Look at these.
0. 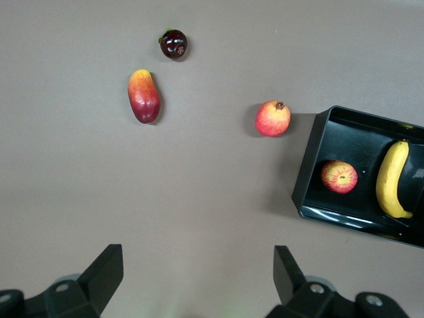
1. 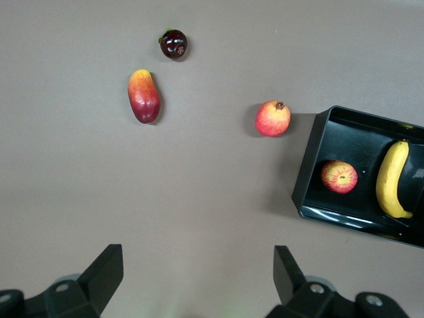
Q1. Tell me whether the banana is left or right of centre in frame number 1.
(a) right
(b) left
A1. (a) right

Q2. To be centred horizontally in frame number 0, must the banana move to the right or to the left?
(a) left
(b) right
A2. (a) left

